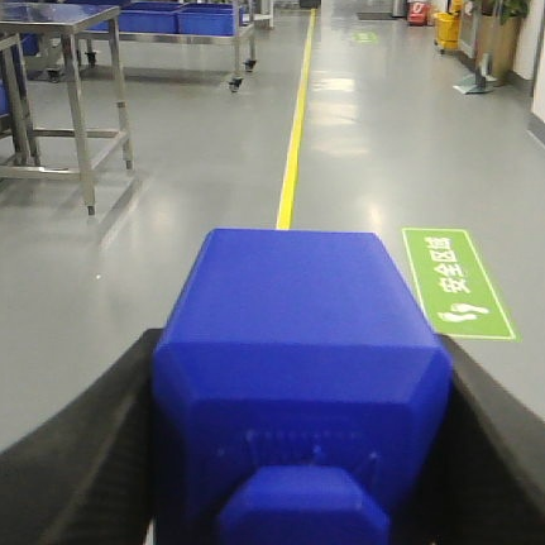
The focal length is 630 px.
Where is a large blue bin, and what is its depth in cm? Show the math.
Position in the image: (299, 354)
Edge pixels: (153, 388), (449, 382)
Apparent size = sqrt((449 - 153)^2 + (388 - 382)^2) = 296 px
Real size: about 4.4 cm
Distance = focal length * real size / apparent size = 630 * 4.4 / 296 = 9.4 cm
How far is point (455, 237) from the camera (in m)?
2.525
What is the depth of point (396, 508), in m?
0.092
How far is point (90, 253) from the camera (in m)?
2.318
